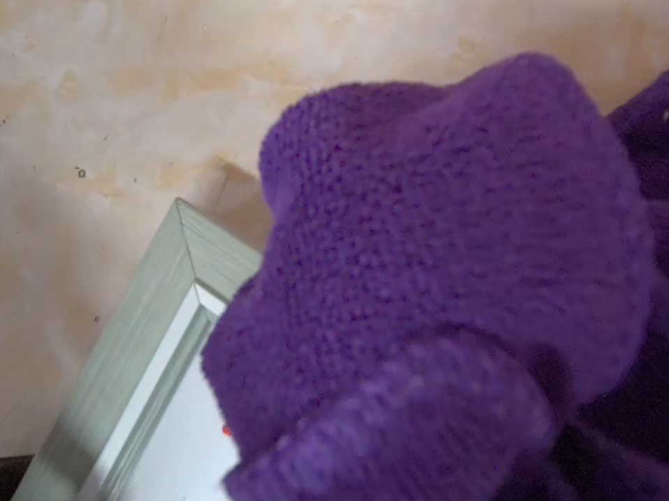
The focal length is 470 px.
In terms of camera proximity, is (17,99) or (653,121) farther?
(17,99)

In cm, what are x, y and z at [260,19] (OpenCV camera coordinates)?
(-2.7, -7.9, 16.9)

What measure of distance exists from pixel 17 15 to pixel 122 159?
0.091 meters

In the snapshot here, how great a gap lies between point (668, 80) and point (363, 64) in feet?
0.277

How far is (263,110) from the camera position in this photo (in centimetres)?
16.3

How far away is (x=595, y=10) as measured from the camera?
0.465 ft

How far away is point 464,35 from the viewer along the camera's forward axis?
150mm

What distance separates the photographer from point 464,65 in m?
0.149

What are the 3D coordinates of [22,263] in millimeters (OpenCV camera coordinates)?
(-120, 4, 178)

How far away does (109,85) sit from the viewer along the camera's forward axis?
18.1 cm

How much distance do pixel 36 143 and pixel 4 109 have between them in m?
0.025

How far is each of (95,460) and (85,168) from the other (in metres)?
0.098

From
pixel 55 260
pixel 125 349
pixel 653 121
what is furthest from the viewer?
pixel 55 260

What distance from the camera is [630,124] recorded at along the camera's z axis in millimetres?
119

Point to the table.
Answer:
(16, 39)

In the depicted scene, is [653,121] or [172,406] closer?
[653,121]

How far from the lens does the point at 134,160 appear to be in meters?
0.173

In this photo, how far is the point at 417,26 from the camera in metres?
0.154

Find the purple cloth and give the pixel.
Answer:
[525,331]
